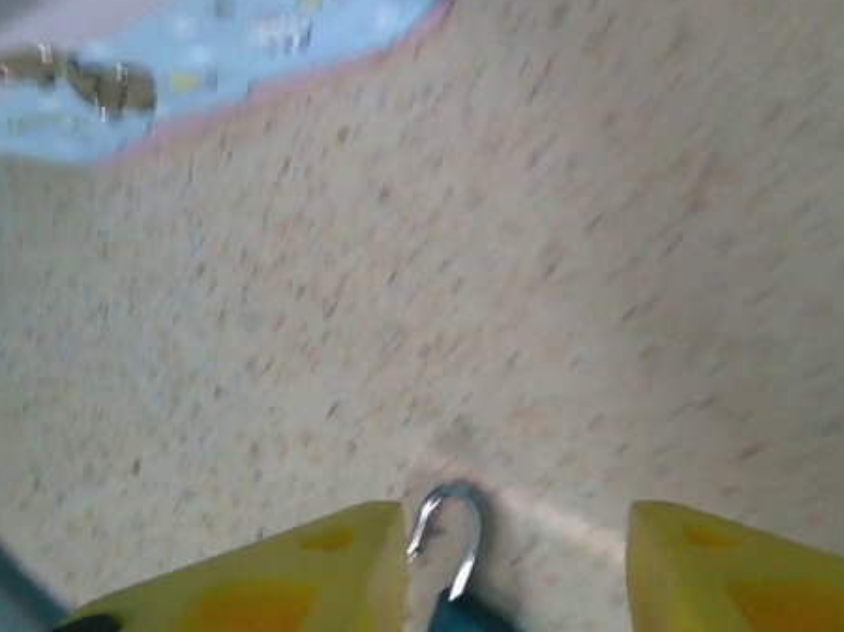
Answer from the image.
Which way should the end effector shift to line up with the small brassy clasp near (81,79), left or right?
Left
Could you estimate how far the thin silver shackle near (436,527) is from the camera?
Around 0.185 m
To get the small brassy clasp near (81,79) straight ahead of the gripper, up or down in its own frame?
Up
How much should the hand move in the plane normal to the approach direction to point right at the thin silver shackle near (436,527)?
0.019 m left; 0.070 m down
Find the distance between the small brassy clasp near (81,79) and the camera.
Around 0.186 m
